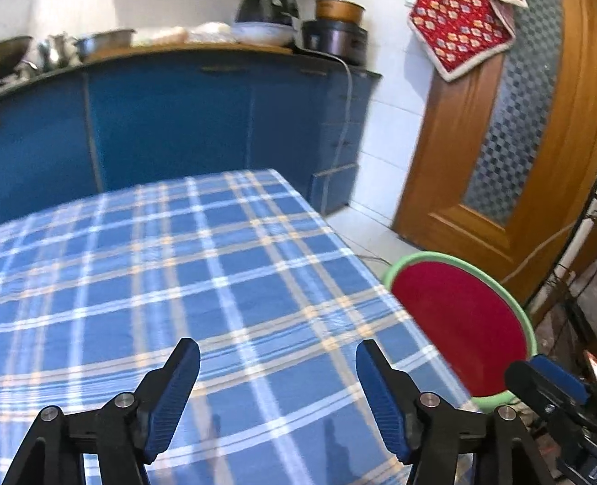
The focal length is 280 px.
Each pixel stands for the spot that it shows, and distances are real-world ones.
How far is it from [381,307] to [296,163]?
90.7 cm

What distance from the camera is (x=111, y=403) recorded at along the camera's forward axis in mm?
59

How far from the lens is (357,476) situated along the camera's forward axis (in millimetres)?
137

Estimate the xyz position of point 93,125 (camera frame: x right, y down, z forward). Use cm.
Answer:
(-43.4, -26.8, 45.4)

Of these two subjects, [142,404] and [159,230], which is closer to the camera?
[142,404]

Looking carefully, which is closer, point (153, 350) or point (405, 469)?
point (405, 469)

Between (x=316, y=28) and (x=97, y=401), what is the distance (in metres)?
1.366

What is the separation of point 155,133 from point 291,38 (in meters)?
0.546

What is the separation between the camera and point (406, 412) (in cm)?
6.7

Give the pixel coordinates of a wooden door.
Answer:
(515, 116)

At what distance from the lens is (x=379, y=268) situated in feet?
4.024

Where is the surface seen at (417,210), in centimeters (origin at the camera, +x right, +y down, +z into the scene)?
(58.4, -16.5, 129.5)

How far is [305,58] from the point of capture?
2.691ft

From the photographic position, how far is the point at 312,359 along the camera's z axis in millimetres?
212

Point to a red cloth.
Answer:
(464, 6)

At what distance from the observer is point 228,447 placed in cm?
14.6

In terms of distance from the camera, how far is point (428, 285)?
413 millimetres

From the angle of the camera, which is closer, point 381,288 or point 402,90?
point 381,288

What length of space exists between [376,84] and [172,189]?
122.0 cm

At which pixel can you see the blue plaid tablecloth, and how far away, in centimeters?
[149,300], 23.7 centimeters
